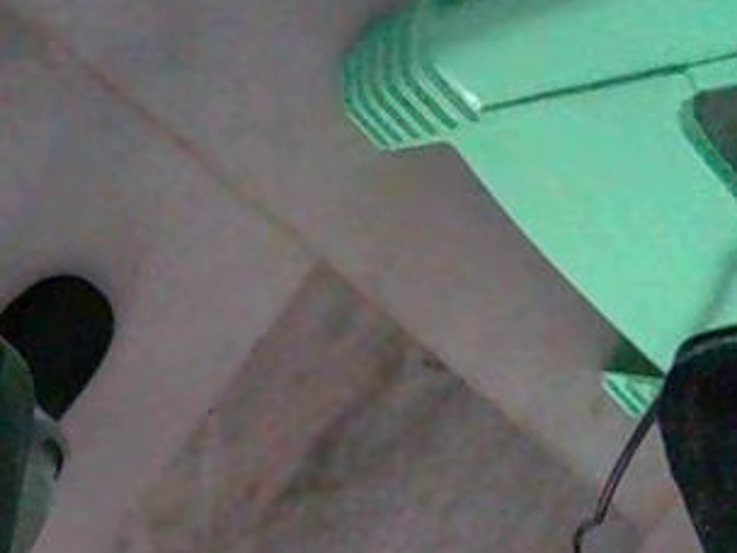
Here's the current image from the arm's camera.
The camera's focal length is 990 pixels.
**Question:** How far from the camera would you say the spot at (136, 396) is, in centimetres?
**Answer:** around 65.4 cm

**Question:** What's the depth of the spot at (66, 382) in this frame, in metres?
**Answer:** around 0.613 m

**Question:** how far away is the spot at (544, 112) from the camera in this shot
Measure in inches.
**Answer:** around 17.5 in

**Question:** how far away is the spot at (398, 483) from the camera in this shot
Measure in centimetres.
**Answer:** around 70.5 cm

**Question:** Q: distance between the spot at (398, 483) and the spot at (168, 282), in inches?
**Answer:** around 8.6 in

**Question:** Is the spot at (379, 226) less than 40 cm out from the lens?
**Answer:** no

